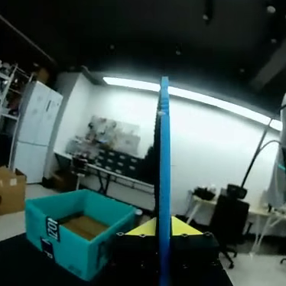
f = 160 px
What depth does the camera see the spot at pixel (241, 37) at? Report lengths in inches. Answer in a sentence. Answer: The range from the camera to the spot at pixel (241, 37) is 69.2 in.
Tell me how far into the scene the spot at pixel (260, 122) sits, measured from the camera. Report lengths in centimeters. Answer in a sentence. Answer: From where the picture was taken, the spot at pixel (260, 122) is about 272.2 cm away.
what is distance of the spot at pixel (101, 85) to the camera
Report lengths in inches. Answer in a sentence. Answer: The range from the camera to the spot at pixel (101, 85) is 149.8 in.
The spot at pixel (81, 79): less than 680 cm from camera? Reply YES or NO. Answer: YES.
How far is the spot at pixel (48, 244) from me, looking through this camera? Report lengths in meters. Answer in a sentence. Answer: The depth of the spot at pixel (48, 244) is 0.359 m.
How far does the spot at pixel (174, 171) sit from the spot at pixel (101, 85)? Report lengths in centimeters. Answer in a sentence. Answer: The estimated distance from the spot at pixel (174, 171) to the spot at pixel (101, 85) is 270.1 cm.
